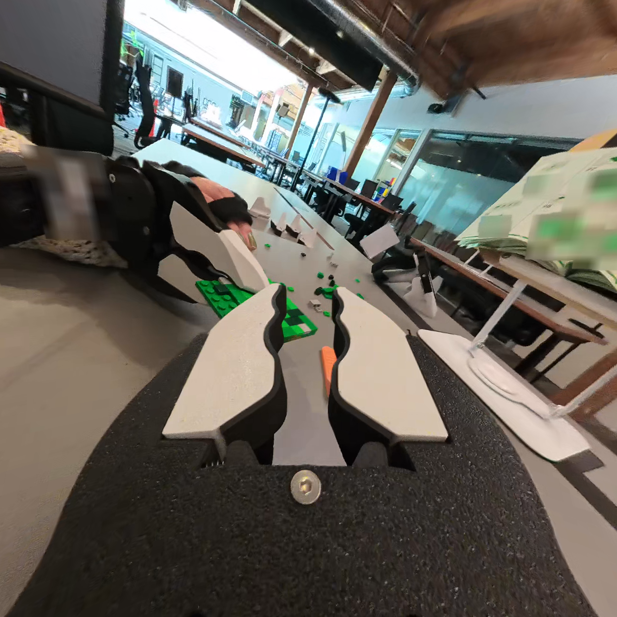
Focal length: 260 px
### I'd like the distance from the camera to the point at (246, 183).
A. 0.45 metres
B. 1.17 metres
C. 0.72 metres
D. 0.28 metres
B. 1.17 metres

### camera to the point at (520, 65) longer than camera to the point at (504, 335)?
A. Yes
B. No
A. Yes

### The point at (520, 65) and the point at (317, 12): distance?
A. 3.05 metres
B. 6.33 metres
A. 3.05 metres

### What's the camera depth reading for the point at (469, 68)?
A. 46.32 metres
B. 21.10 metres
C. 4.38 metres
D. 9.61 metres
C. 4.38 metres

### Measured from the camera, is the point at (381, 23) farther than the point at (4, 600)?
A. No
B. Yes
B. Yes

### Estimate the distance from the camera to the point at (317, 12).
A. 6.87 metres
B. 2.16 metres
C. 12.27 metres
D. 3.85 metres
D. 3.85 metres

